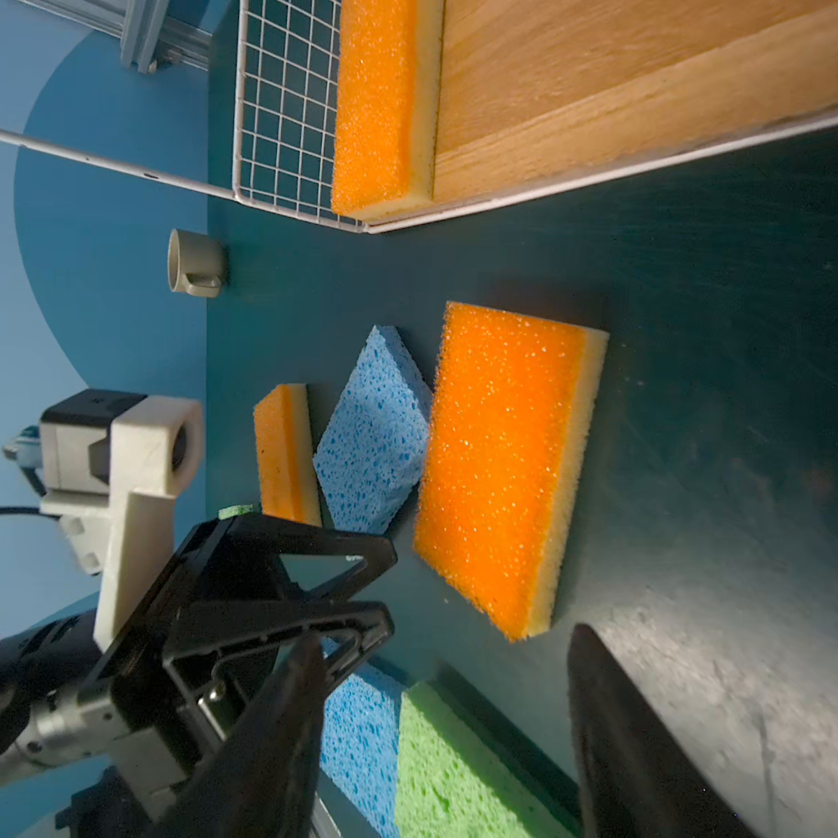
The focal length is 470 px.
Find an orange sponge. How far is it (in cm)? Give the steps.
Location: (518, 371)
Endpoints: (471, 601), (528, 317)
Span in the image = sqrt((528 - 471)**2 + (601 - 317)**2) = 290 px
Real span ~ 11.3 cm
Distance = focal length * real span / span in the image = 470 * 11.3 / 290 = 18.3 cm
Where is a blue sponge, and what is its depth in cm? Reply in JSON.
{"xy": [373, 443], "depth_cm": 26.8}
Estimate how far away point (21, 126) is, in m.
0.558
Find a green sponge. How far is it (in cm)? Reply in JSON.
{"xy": [457, 792], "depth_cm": 20.3}
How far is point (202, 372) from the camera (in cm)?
67.9
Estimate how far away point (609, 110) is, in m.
0.154
